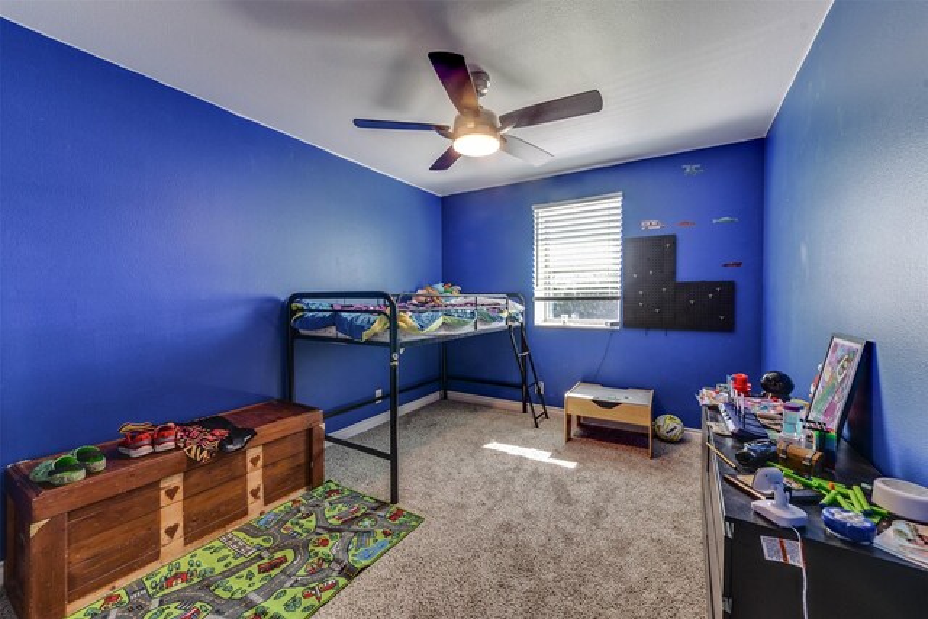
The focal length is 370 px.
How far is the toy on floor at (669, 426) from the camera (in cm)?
308.8
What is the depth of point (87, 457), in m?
1.572
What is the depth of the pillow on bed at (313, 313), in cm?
265.8
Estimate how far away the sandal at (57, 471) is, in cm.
149.0
